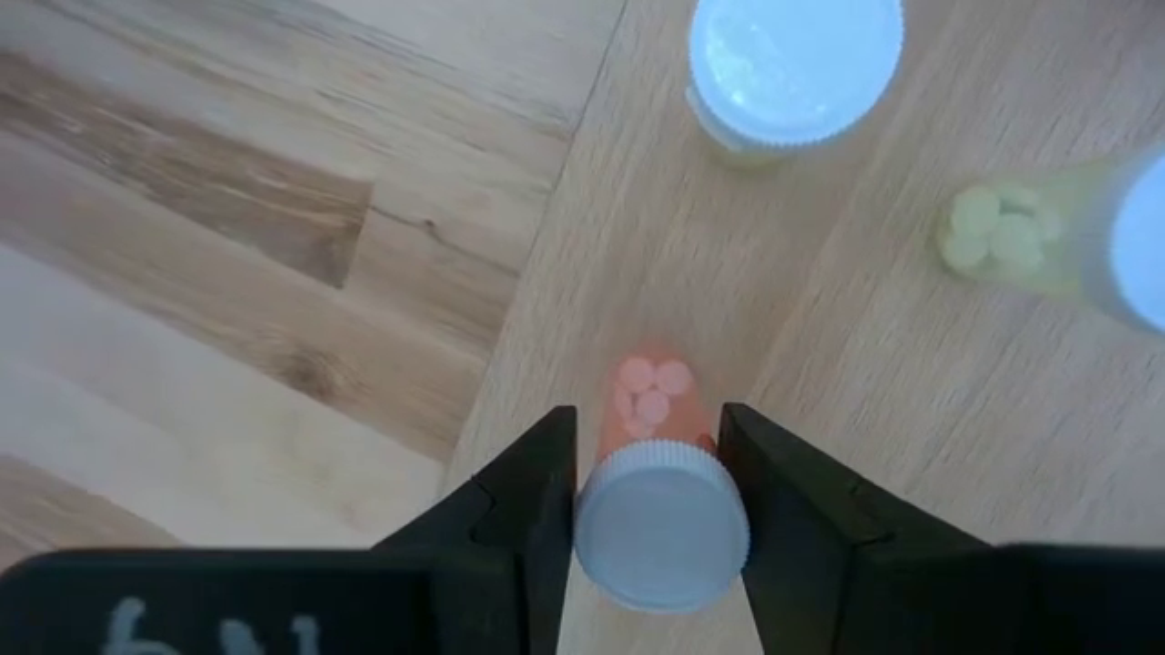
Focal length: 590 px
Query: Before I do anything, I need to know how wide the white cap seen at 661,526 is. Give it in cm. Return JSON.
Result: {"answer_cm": 2.4}
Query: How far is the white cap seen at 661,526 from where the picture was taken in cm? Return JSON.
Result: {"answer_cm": 8.3}
